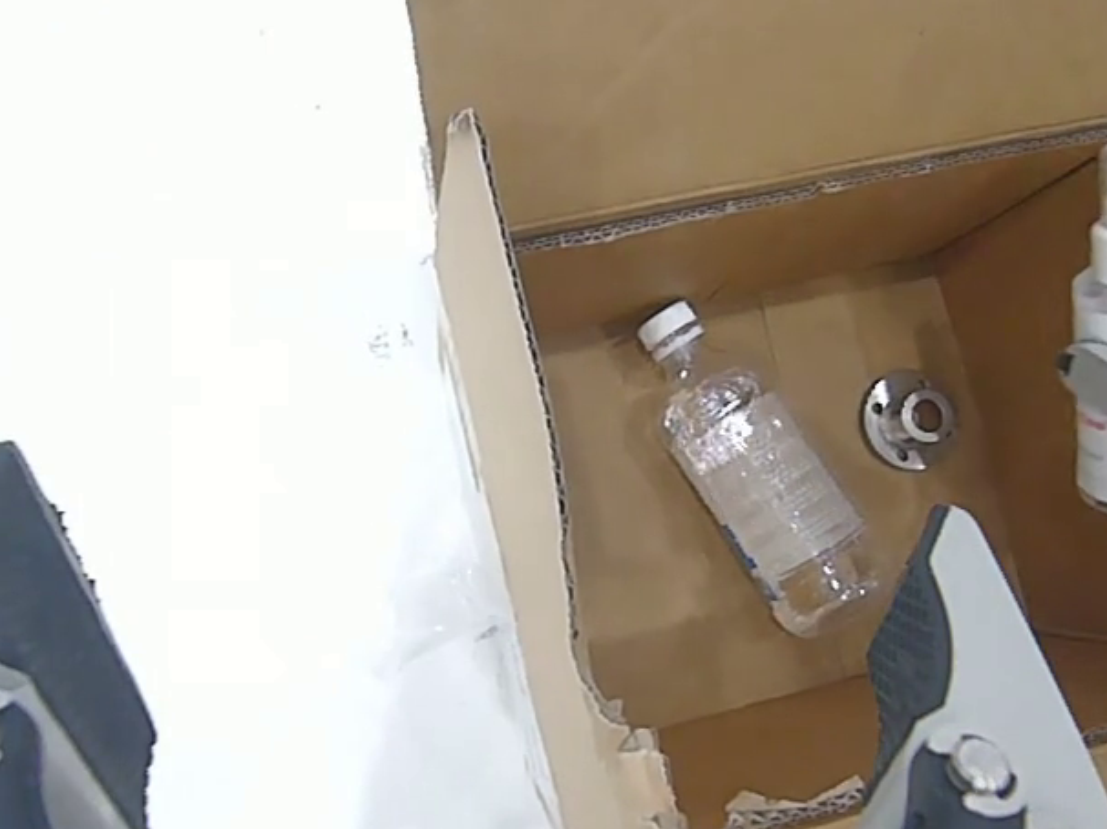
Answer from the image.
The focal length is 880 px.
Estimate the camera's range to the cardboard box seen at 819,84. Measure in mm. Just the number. 307
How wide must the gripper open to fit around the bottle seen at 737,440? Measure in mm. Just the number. 61
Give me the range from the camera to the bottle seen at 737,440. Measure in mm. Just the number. 443
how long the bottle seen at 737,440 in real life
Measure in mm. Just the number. 181
